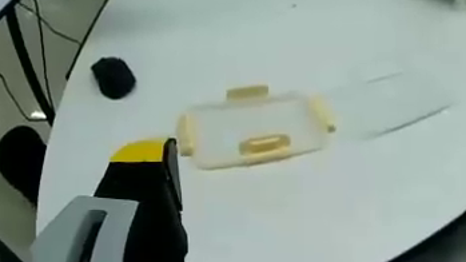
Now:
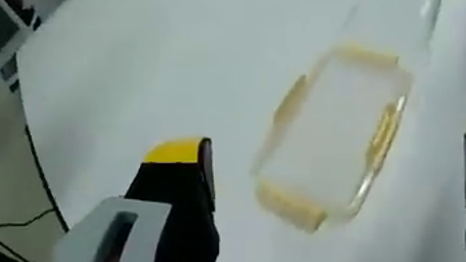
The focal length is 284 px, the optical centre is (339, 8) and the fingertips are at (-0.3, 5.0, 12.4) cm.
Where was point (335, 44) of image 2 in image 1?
[311, 94]
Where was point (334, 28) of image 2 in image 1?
[328, 85]
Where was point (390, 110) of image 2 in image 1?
[283, 139]
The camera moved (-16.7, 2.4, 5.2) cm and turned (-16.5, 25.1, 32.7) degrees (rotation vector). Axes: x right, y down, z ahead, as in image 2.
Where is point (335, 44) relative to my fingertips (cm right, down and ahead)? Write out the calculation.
In image 1: (311, 94)
Lens distortion: small
With the camera's turn undone = (311, 94) rotated by (16.5, -25.1, -32.7) degrees = (217, 56)
Disparity in x = 217 - 335 = -118 px
Pixels from centre = 217 - 339 = -122 px
Depth = (focal length · move right - pixels from centre · move ahead) / disparity = (284 · (-16.7) - (-122) · 5.2) / (-118) = (-4742.8 - (-634.4)) / (-118) = -4108.4 / (-118) = 34.8 cm
Right of the camera = (x - centre x) · depth / focal length = (335 - 339) · 34.8 / 284 = -0.5 cm
Down from the camera = (y - centre y) · depth / focal length = (44 - 8) · 34.8 / 284 = 4.4 cm
From the fingertips = (right, down, depth) - fingertips = (-0.5, 4.4, 34.8) - (-0.3, 5.0, 12.4) = (-0.2, -0.6, 22.4) cm
Between the fingers? no
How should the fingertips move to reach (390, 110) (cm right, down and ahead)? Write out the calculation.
In image 1: (283, 139)
Lens distortion: large, but it has little effect on this depth
With the camera's turn undone = (283, 139) rotated by (16.5, -25.1, -32.7) degrees = (220, 108)
Disparity in x = 220 - 390 = -170 px
Pixels from centre = 220 - 339 = -119 px
Depth = (focal length · move right - pixels from centre · move ahead) / disparity = (284 · (-16.7) - (-119) · 5.2) / (-170) = (-4742.8 - (-618.8)) / (-170) = -4124 / (-170) = 24.3 cm
Right of the camera ≈ 4.6 cm
Down from the camera ≈ 9.2 cm
From the fingertips = (right, down, depth) - fingertips = (4.6, 9.2, 24.3) - (-0.3, 5.0, 12.4) = (4.9, 4.2, 11.9) cm
Between the fingers? no
